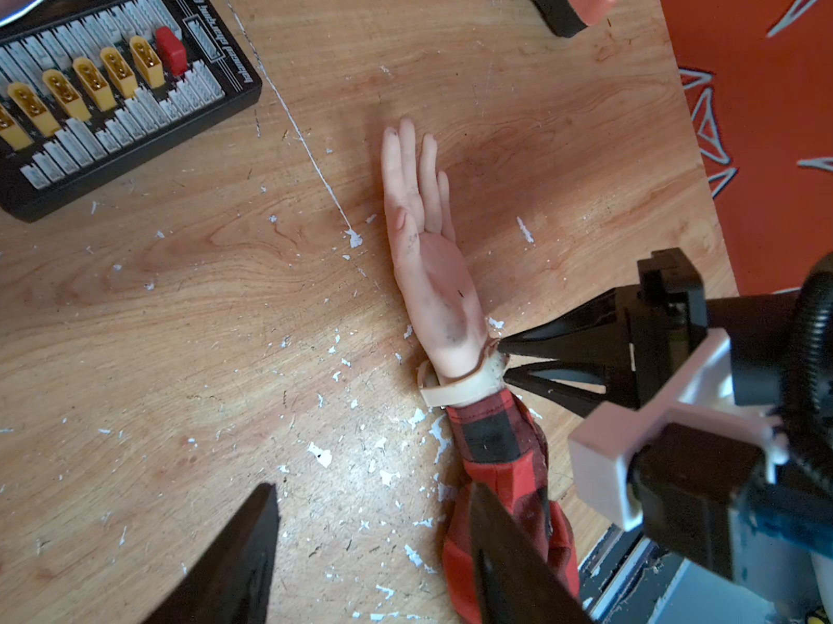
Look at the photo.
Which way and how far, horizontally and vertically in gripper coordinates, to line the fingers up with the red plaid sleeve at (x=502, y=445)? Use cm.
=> The gripper should go 9.2 centimetres right and 10.7 centimetres down.
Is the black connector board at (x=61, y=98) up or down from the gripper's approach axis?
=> You'd move up.
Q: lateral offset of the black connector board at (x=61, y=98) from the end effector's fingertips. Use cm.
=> My estimate is 14.7 centimetres left.
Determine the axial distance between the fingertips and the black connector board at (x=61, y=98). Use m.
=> Estimated 0.126 metres.
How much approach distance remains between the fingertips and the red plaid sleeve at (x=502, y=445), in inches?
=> 4.5 inches from the fingertips.
